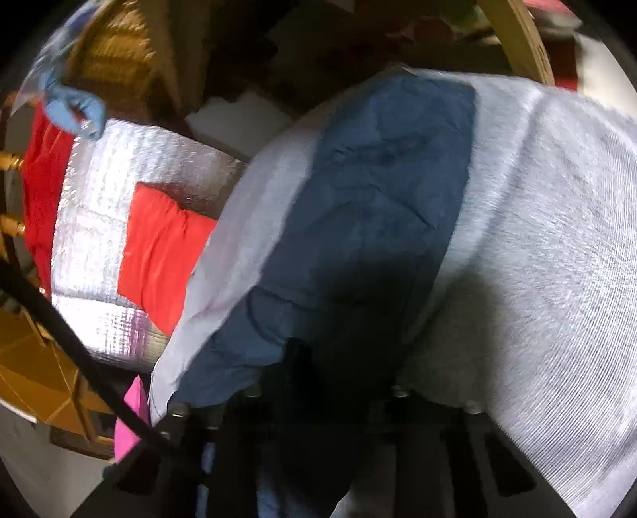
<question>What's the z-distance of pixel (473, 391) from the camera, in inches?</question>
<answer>3.1 in</answer>
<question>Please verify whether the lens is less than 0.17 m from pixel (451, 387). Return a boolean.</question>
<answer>true</answer>
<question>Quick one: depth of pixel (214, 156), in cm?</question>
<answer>61.3 cm</answer>
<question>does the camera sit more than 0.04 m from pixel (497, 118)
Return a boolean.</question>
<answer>true</answer>
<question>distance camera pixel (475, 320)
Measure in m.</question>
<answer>0.087 m</answer>
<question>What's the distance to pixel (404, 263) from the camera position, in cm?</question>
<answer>10.3 cm</answer>
